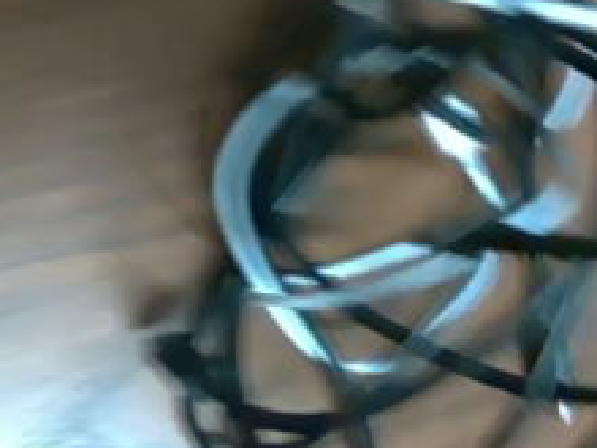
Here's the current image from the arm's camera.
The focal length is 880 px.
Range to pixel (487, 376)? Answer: 28.8 cm.
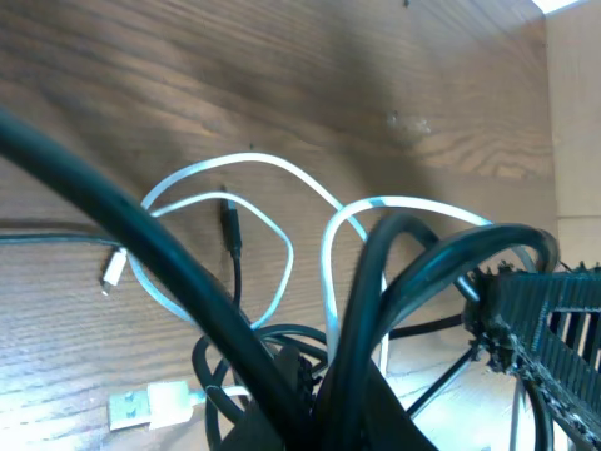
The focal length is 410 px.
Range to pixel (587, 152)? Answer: 74.1 cm.
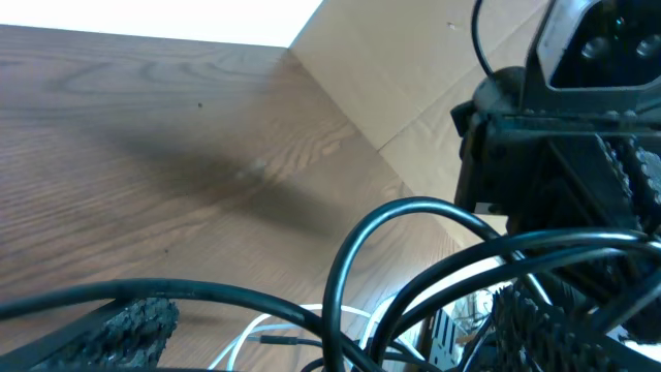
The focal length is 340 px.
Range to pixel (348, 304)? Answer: 53.8 cm.
